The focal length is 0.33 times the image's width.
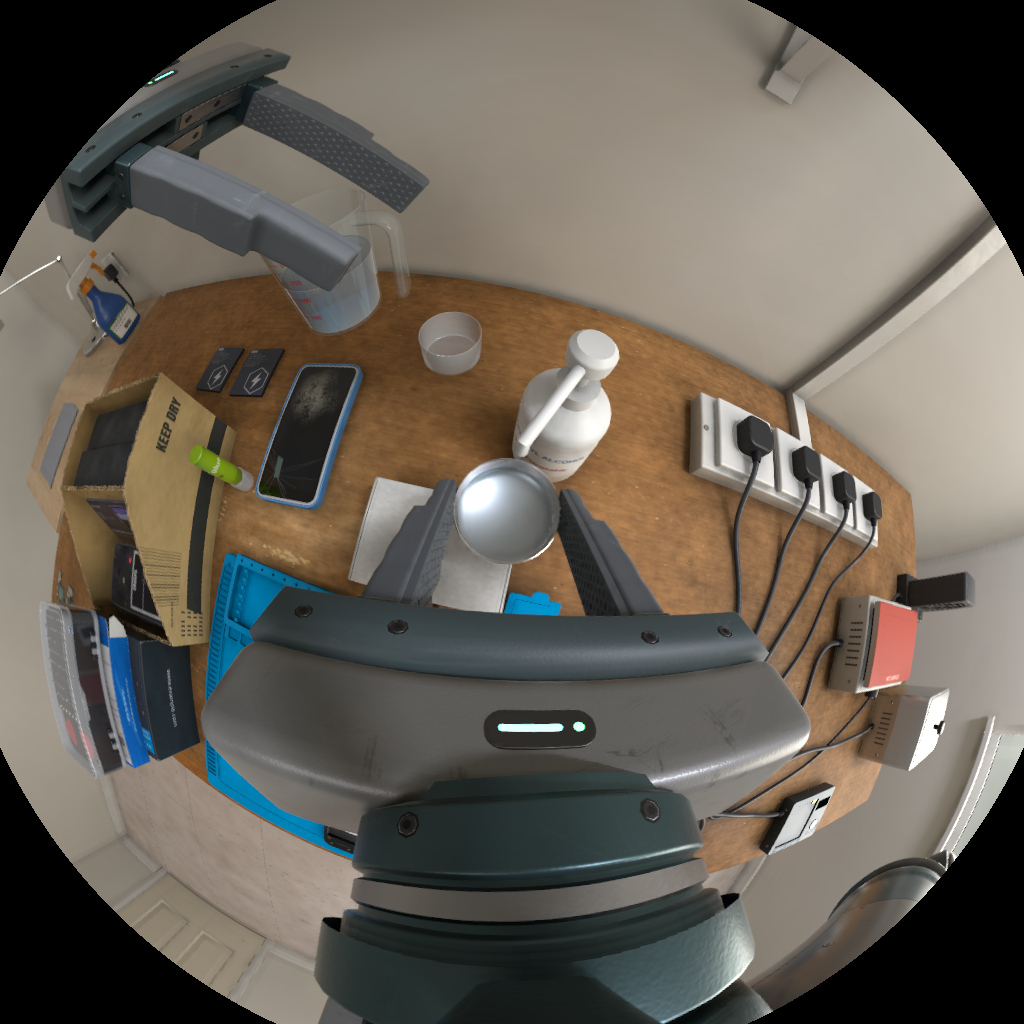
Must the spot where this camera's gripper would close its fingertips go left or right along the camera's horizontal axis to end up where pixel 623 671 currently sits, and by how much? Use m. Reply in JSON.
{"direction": "right", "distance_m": 0.026}

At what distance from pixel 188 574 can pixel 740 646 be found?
0.400m

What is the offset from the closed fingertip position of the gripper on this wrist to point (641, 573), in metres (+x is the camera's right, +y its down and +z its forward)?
(0.122, 0.062, 0.085)

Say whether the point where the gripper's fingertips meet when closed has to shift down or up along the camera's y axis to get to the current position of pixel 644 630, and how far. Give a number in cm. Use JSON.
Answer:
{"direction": "down", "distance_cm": 3.5}

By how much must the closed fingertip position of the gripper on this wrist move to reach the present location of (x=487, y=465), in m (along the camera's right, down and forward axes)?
(-0.012, -0.022, -0.002)

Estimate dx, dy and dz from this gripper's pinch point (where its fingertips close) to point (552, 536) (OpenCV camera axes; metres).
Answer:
(0.027, 0.020, -0.011)

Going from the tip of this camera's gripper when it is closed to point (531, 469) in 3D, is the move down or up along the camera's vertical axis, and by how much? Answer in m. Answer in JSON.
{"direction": "up", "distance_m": 0.020}

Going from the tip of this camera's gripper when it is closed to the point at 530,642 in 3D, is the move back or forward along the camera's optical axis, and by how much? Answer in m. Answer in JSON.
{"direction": "back", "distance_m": 0.138}

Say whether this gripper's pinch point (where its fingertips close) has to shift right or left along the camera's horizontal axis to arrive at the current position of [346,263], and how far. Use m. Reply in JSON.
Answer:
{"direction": "left", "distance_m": 0.058}

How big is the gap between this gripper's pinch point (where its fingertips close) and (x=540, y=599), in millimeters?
86

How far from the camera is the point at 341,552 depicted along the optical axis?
0.274 meters

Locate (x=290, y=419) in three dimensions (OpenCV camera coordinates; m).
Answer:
(-0.225, -0.094, 0.286)

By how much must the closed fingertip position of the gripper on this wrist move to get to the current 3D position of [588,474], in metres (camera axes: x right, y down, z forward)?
(0.074, -0.029, 0.101)

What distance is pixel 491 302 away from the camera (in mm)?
350

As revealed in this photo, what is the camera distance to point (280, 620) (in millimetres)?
63

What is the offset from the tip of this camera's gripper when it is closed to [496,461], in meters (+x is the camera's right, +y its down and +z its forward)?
(-0.006, -0.025, -0.003)

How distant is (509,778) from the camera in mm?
37

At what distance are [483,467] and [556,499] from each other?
1.91 inches

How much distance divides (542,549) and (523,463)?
0.054 m

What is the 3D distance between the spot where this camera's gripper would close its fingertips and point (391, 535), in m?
0.099
